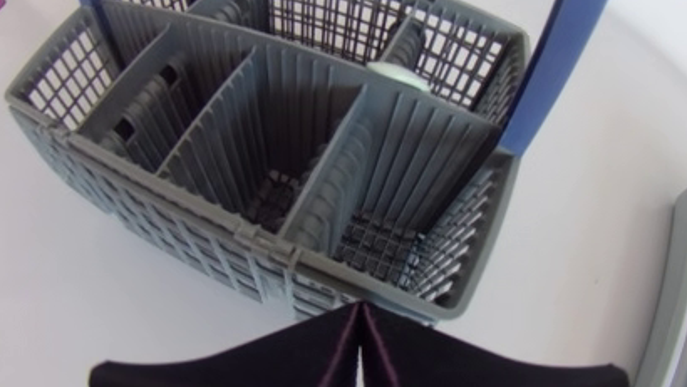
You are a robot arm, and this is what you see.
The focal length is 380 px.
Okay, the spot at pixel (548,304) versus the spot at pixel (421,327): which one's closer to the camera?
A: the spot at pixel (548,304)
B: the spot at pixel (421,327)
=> B: the spot at pixel (421,327)
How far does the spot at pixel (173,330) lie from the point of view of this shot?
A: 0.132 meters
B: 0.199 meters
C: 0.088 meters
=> B: 0.199 meters
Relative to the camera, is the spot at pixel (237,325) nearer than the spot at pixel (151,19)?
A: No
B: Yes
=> A: No
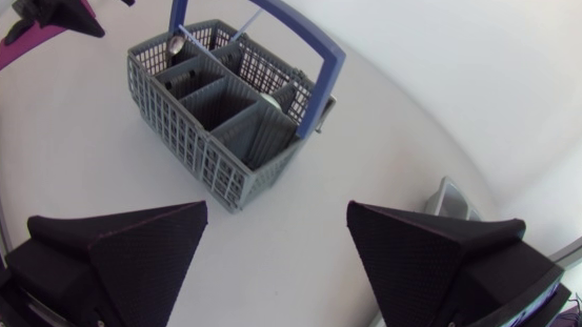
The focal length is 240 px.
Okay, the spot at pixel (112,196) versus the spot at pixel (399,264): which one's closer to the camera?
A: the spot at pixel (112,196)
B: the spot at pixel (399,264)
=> B: the spot at pixel (399,264)
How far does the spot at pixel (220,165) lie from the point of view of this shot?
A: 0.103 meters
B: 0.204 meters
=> B: 0.204 meters
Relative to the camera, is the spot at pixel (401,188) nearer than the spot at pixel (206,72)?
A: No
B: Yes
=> A: No
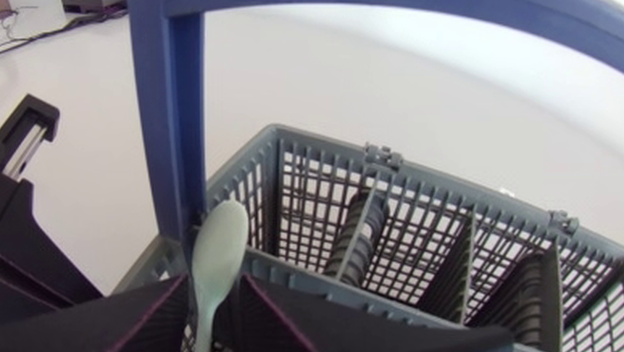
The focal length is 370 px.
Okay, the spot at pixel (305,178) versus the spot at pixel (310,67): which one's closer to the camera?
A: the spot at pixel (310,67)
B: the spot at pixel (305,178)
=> B: the spot at pixel (305,178)
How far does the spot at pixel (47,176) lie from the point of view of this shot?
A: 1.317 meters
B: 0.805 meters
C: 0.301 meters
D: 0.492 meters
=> C: 0.301 meters
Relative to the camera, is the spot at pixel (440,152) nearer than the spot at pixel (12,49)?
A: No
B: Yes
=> B: Yes
